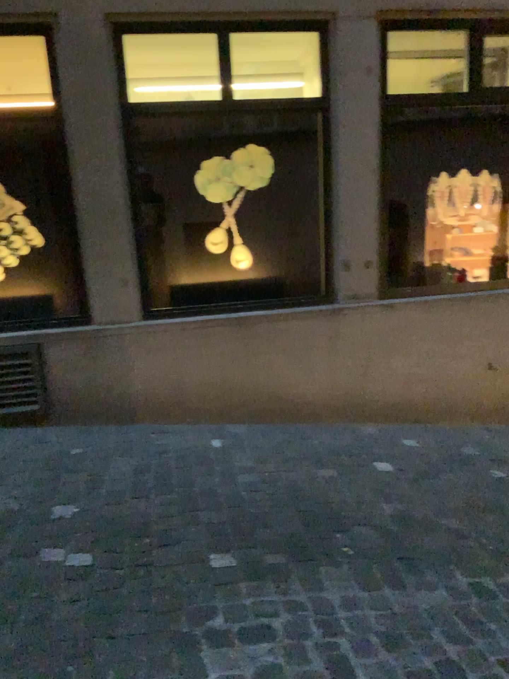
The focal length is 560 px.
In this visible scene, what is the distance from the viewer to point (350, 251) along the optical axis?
3508 mm

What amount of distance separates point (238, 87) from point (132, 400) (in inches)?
92.6

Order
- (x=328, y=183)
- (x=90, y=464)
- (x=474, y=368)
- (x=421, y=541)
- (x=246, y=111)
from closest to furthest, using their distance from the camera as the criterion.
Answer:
(x=421, y=541) → (x=90, y=464) → (x=246, y=111) → (x=328, y=183) → (x=474, y=368)

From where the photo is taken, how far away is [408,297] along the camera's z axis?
3592 millimetres

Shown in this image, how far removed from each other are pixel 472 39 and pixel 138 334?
265cm

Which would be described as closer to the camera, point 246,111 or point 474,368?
point 246,111

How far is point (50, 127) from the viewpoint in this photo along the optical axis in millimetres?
3066

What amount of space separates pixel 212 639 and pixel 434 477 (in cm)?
166

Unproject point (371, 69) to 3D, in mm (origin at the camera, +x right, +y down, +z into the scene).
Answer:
(686, -1533, 3266)

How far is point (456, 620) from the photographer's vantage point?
6.52ft

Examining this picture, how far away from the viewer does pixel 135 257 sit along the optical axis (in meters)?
3.30

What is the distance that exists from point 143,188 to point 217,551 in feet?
6.69

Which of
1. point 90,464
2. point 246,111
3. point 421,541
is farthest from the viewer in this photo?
point 246,111

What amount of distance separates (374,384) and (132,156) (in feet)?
6.76

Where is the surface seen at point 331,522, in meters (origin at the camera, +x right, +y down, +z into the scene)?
(0.35, 0.86, 2.54)

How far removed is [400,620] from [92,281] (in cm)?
236

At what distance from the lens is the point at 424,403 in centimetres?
377

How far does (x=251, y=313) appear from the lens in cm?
345

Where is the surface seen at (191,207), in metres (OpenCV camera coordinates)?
(-0.37, -0.75, 3.34)

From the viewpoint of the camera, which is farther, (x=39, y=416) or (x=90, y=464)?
(x=39, y=416)

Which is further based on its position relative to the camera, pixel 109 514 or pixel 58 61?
pixel 58 61

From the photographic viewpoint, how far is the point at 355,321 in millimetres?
3564

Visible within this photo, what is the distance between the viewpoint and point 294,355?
3.55 m
